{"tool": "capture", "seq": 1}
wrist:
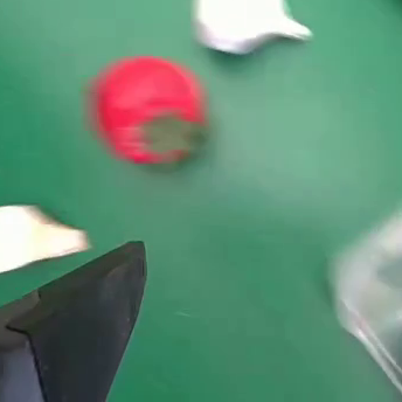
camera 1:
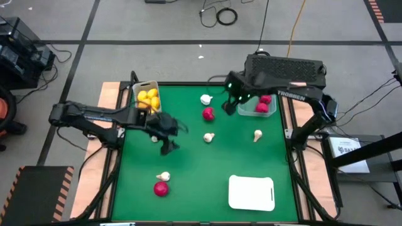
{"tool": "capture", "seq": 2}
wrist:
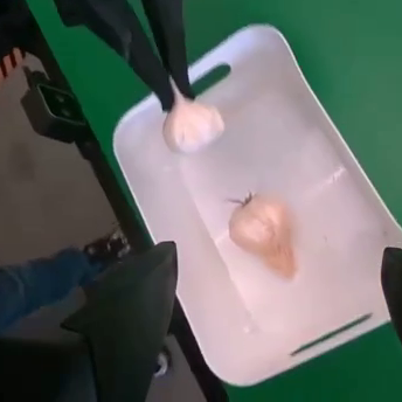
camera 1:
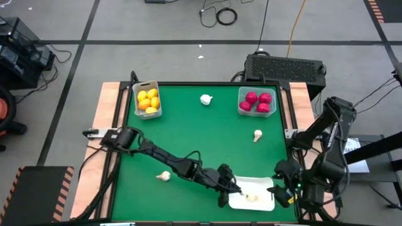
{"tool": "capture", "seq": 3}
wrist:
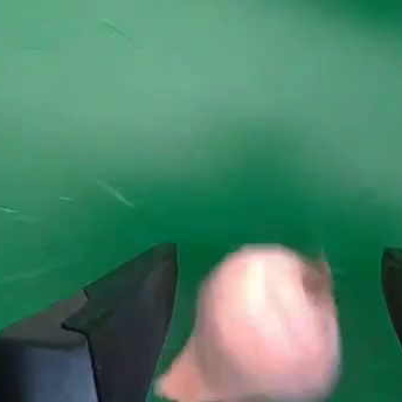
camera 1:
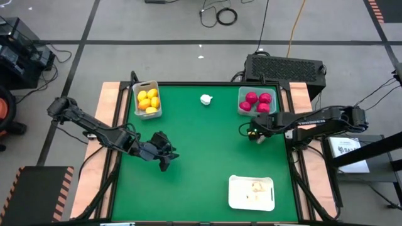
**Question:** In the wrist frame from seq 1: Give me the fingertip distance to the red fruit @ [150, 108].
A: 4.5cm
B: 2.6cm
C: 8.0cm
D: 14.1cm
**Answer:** D

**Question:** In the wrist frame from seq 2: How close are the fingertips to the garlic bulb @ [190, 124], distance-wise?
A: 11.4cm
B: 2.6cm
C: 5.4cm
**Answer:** A

